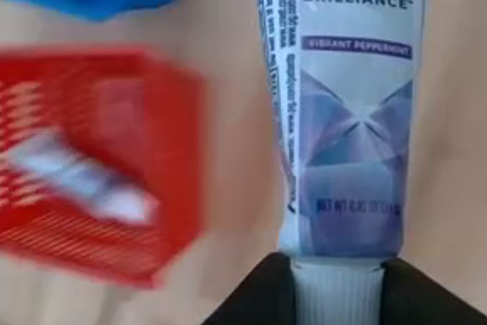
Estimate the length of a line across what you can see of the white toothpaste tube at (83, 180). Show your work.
Real size ≈ 2.7 cm
Edge pixels: (72, 199), (95, 161)
Size in pixels = √((95 - 72)² + (199 - 161)²) = 44 px
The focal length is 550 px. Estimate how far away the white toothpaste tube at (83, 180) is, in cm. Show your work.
Distance = focal length · real size / size in pixels = 550 · 2.7 / 44 = 33.8 cm
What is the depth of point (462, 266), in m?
0.24
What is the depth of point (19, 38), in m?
0.35
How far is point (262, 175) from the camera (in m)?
0.28
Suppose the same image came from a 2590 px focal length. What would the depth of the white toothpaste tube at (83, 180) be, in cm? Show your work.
Distance = focal length · real size / size in pixels = 2590 · 2.7 / 44 = 158.9 cm
